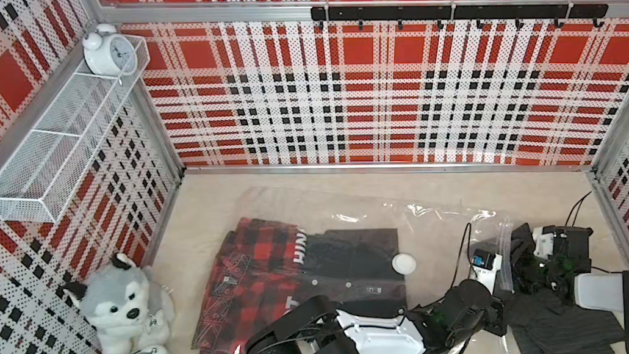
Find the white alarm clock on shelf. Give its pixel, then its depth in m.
(106, 51), 0.810 m
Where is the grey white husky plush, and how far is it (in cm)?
(129, 310), 78.5 cm
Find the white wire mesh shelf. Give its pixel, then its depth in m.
(35, 184), 0.693 m
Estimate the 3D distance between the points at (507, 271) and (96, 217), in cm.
84.8
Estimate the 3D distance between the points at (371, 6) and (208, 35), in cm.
36.2
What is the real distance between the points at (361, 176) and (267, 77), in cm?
35.7
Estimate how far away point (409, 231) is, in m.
1.09
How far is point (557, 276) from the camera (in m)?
0.80
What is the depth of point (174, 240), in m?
1.11
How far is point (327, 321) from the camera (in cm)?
55.8
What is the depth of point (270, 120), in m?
1.17
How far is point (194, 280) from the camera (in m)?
1.01
